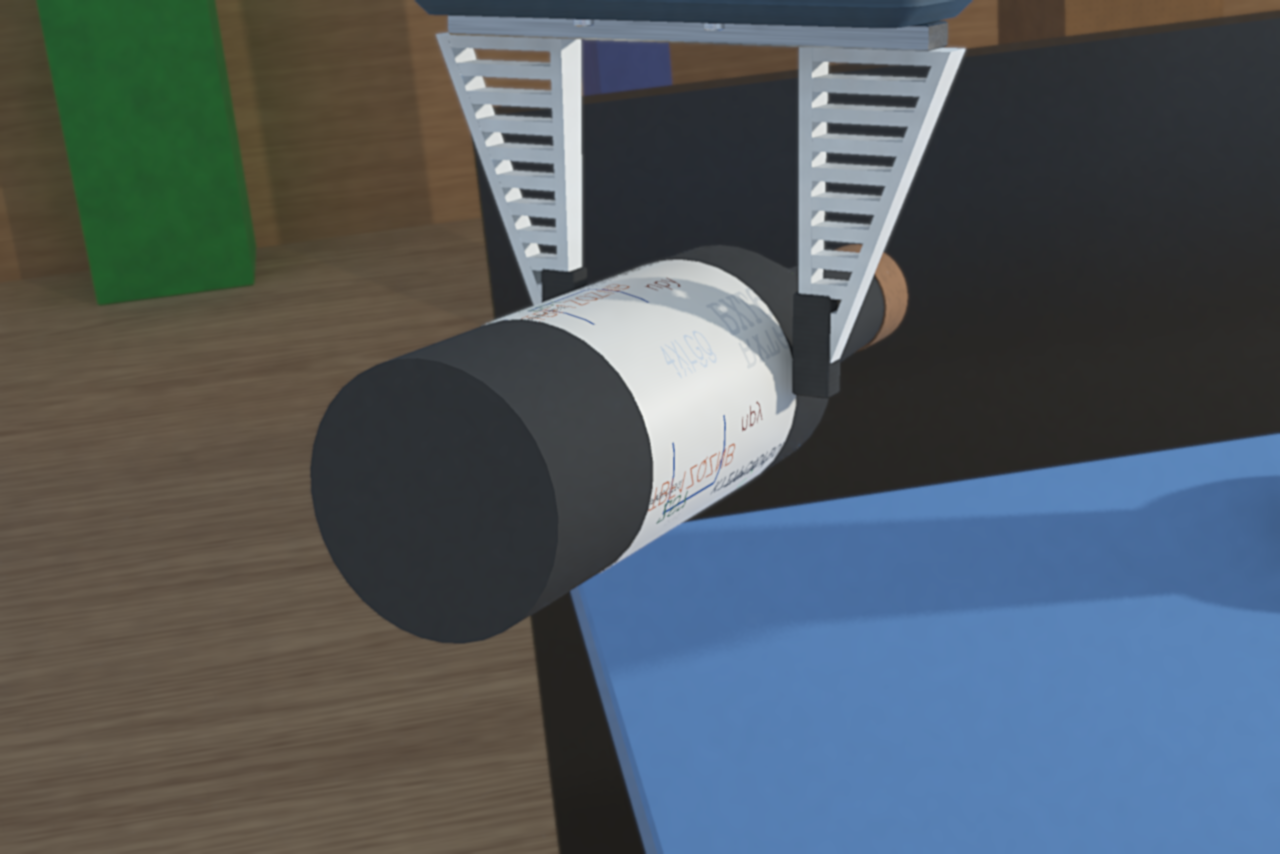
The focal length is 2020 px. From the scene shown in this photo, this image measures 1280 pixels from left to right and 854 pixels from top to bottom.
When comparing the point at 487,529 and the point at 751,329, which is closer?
the point at 487,529

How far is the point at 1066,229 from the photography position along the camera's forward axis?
1.185 m

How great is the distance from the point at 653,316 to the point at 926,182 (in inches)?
28.84

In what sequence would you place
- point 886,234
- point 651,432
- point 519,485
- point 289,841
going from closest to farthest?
point 519,485
point 651,432
point 886,234
point 289,841

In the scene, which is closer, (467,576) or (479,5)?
(467,576)

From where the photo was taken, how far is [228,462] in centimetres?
268.5

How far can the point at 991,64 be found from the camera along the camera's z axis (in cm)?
114.0

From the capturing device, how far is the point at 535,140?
3.655ft

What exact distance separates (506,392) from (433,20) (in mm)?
3185

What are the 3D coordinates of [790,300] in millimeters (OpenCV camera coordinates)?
(37, -31, 502)

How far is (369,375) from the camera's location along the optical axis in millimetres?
408

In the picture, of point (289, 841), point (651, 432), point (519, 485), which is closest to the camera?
point (519, 485)

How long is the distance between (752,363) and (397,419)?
101 mm

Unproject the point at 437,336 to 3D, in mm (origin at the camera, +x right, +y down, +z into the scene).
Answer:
(-307, -137, 3070)

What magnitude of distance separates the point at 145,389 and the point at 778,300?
2.584m

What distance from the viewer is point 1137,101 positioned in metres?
1.162

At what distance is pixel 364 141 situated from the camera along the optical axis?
3.544 m

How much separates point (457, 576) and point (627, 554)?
0.156 feet

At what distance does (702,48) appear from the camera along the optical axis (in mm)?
3591

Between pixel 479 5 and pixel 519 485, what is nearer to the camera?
pixel 519 485

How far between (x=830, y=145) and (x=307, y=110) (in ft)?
10.291

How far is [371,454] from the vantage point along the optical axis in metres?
0.413

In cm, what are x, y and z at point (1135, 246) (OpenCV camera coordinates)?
(29.3, -10.7, 119.6)
